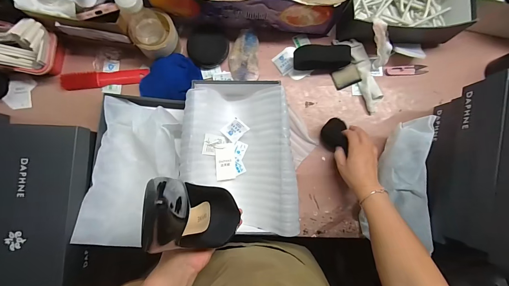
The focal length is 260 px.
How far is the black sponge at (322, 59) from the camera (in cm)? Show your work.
Edges: (293, 57), (352, 58)
Real span across the view ≈ 13.0 cm
Span in pixels = √((352 − 293)² + (58 − 57)²) = 59 px
Distance from the camera = focal length × real span ÷ span in pixels = 260 × 13.0 ÷ 59 = 57.3 cm
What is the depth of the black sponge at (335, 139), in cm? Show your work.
Edges: (333, 117), (332, 152)
Real span across the view ≈ 7.7 cm
Span in pixels = √((333 − 332)² + (152 − 117)²) = 35 px
Distance from the camera = focal length × real span ÷ span in pixels = 260 × 7.7 ÷ 35 = 57.2 cm
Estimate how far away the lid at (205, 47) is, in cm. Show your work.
Edges: (207, 24), (207, 69)
Real span across the view ≈ 10.1 cm
Span in pixels = 69 − 24 = 45 px
Distance from the camera = focal length × real span ÷ span in pixels = 260 × 10.1 ÷ 45 = 58.4 cm
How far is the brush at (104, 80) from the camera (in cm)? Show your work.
Edges: (60, 82), (144, 76)
Real span across the view ≈ 19.2 cm
Span in pixels = √((144 − 60)² + (82 − 76)²) = 84 px
Distance from the camera = focal length × real span ÷ span in pixels = 260 × 19.2 ÷ 84 = 59.4 cm
